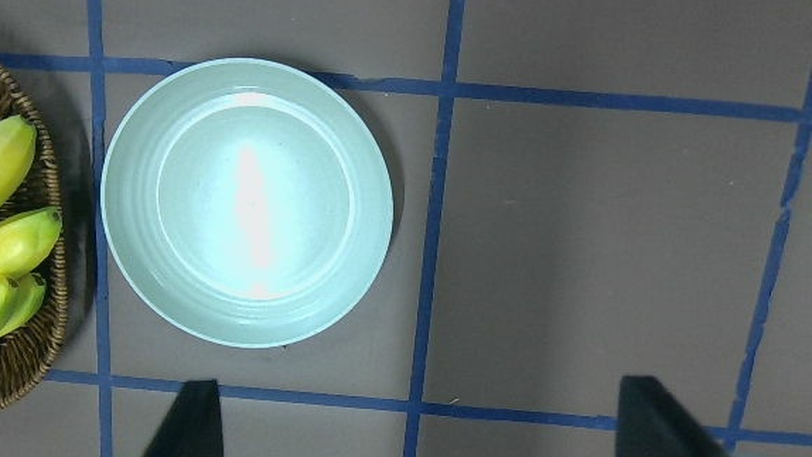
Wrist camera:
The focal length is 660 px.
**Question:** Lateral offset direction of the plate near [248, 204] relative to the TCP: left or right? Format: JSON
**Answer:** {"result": "left"}

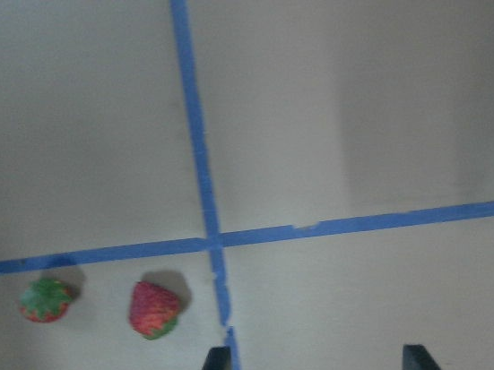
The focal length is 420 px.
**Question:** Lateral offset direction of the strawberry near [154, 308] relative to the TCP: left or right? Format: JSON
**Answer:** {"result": "left"}

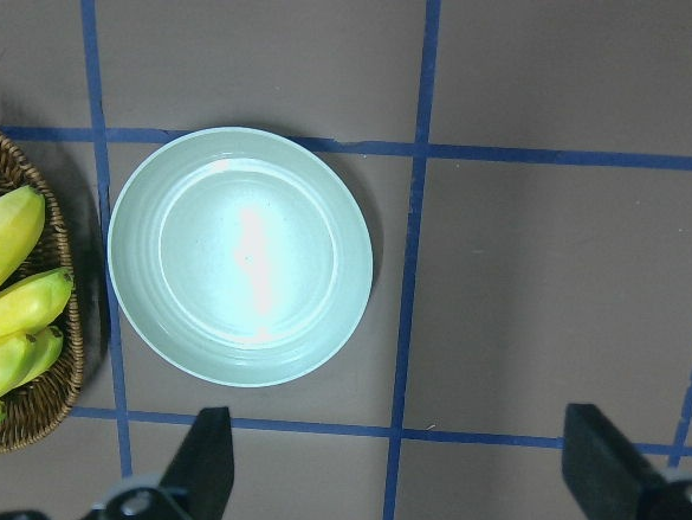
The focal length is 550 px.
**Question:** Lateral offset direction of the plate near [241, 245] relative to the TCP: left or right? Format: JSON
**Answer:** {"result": "left"}

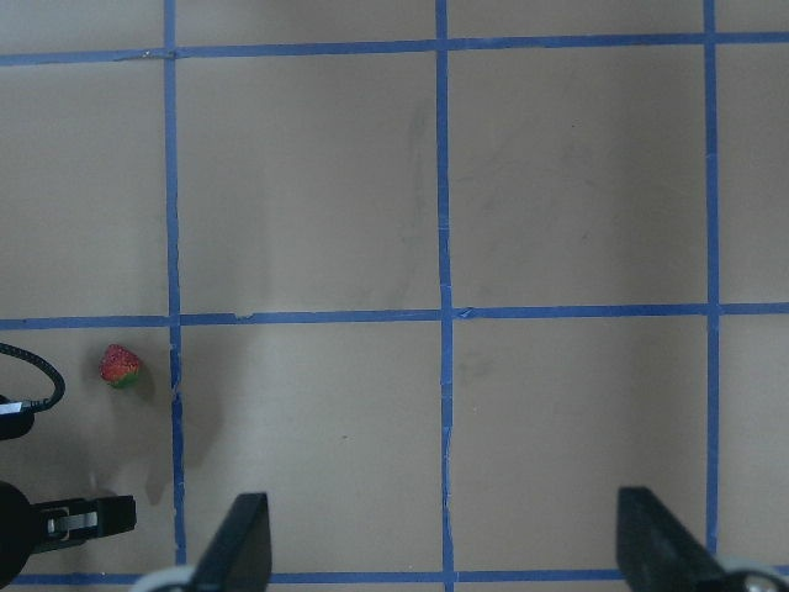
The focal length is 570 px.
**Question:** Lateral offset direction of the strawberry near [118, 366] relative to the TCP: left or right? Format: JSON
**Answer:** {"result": "left"}

